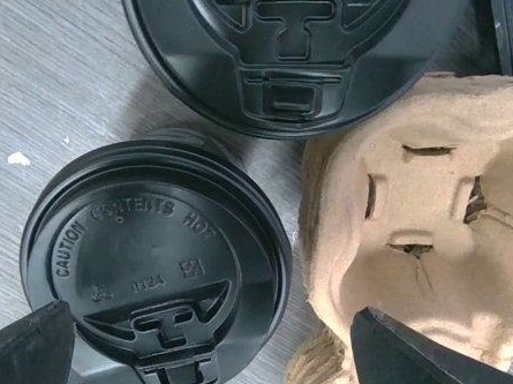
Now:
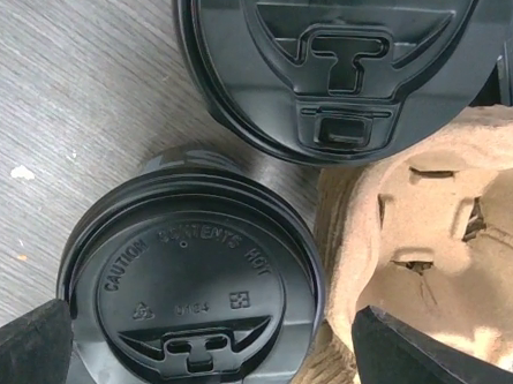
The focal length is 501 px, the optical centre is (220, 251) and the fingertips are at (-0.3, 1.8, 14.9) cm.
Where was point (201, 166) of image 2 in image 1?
[156, 139]
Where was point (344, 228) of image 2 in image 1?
[320, 207]
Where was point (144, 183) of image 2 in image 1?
[101, 159]
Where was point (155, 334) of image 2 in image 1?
[122, 314]
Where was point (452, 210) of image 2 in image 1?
[451, 190]
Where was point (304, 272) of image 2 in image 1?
[255, 239]
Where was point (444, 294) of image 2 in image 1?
[442, 279]
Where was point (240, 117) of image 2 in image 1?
[186, 87]
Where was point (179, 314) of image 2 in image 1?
[136, 290]
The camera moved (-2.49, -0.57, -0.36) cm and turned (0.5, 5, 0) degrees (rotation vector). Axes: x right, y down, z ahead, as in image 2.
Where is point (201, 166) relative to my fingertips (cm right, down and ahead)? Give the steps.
Match in image 1: (156, 139)
Lens distortion: small
Corrected for the turn = (156, 139) rotated by (-0.5, -5, 0) degrees = (111, 142)
Disparity in x = 111 − 201 = -90 px
Pixels from centre = 111 − 220 = -109 px
Depth = (focal length × move right − pixels from centre × move ahead) / disparity = (501 × (-2.49) − (-109) × (-0.36)) / (-90) = (-1247.49 − 39.24) / (-90) = -1286.73 / (-90) = 14.3 cm
Right of the camera = (x − centre x) × depth / focal length = (201 − 220) × 14.3 / 501 = -0.5 cm
Down from the camera = (y − centre y) × depth / focal length = (166 − 251) × 14.3 / 501 = -2.4 cm
From the fingertips = (right, down, depth) − fingertips = (-0.5, -2.4, 14.3) − (-0.3, 1.8, 14.9) = (-0.2, -4.2, -0.6) cm
Between the fingers? no
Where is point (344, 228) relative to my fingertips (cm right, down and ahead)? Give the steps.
Match in image 1: (320, 207)
Lens distortion: small
Corrected for the turn = (320, 207) rotated by (-0.5, -5, 0) degrees = (275, 212)
Disparity in x = 275 − 344 = -69 px
Pixels from centre = 275 − 220 = 55 px
Depth = (focal length × move right − pixels from centre × move ahead) / disparity = (501 × (-2.49) − 55 × (-0.36)) / (-69) = (-1247.49 − (-19.8)) / (-69) = -1227.69 / (-69) = 17.8 cm
Right of the camera = (x − centre x) × depth / focal length = (344 − 220) × 17.8 / 501 = 4.4 cm
Down from the camera = (y − centre y) × depth / focal length = (228 − 251) × 17.8 / 501 = -0.8 cm
From the fingertips = (right, down, depth) − fingertips = (4.4, -0.8, 17.8) − (-0.3, 1.8, 14.9) = (4.7, -2.6, 2.9) cm
Between the fingers? no
